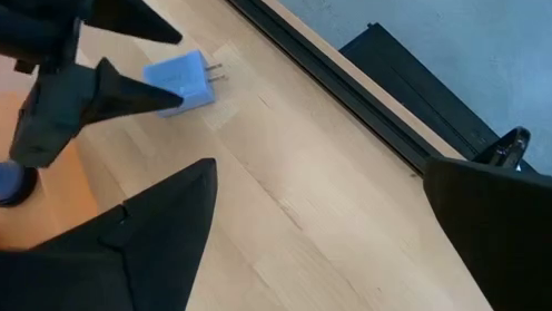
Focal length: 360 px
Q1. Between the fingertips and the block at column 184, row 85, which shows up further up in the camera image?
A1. In the camera image, the block at column 184, row 85 appears further up.

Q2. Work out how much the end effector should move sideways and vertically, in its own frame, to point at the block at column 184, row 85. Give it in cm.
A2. It's 10.5 centimeters to the left and 3.5 centimeters down.

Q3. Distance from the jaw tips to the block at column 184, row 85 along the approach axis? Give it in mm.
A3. Around 214 millimeters to go.

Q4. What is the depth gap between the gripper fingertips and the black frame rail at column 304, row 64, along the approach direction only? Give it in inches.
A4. I'd say 9.1 inches.

